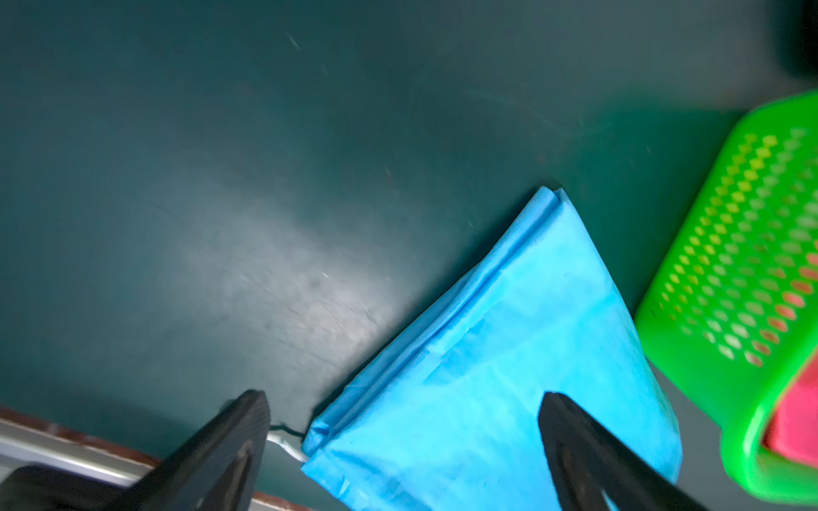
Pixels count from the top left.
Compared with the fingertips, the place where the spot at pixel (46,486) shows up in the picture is lower.
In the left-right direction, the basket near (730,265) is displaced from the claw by 215 mm to the right.
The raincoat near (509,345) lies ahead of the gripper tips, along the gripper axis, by 88 mm.
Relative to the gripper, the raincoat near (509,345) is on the right.
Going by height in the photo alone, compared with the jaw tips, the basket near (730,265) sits higher.
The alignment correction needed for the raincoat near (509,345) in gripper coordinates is 72 mm to the right and 57 mm down.
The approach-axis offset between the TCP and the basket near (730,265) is 103 mm.
